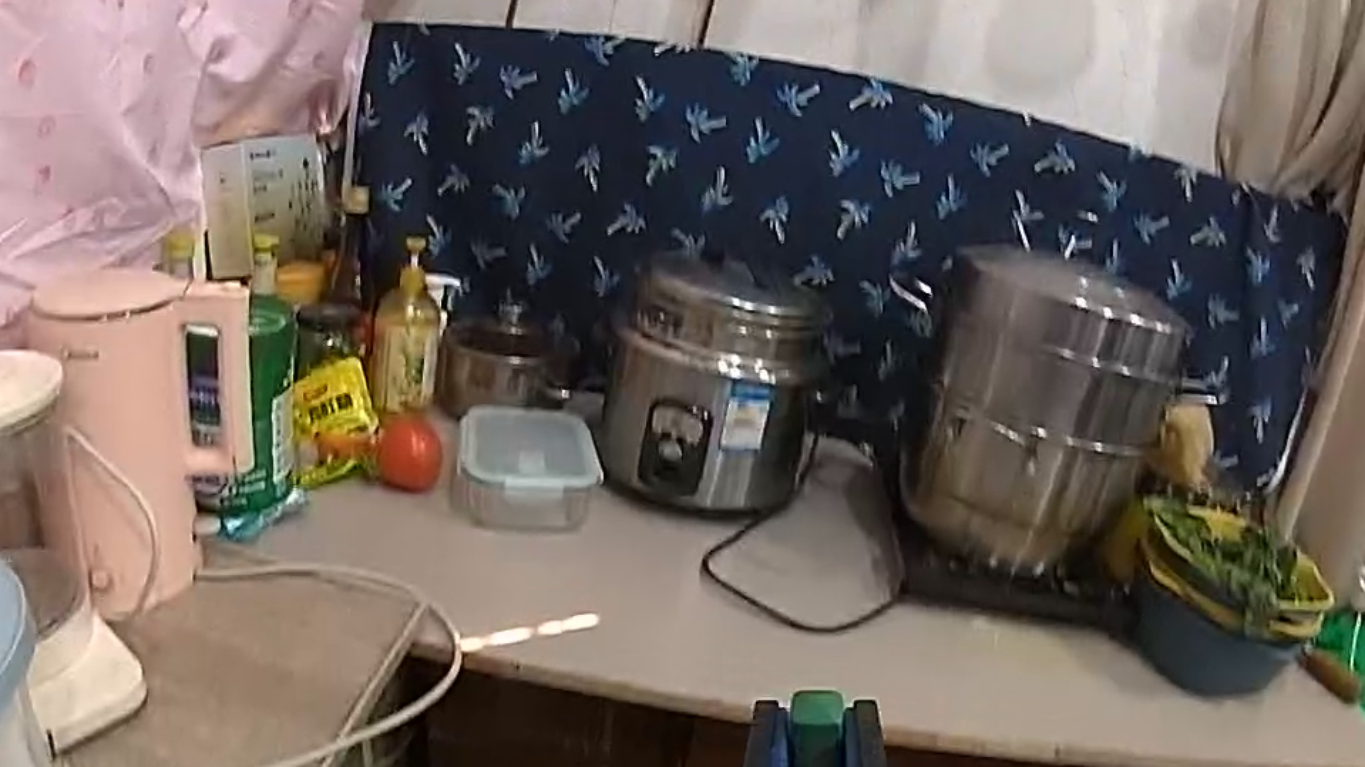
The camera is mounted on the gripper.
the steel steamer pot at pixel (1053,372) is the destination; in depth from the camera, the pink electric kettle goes farther
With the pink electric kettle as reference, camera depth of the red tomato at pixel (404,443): farther.
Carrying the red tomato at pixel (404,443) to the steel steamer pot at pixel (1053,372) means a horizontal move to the right in the frame.
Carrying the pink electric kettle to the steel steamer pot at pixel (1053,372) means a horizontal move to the right in the frame.
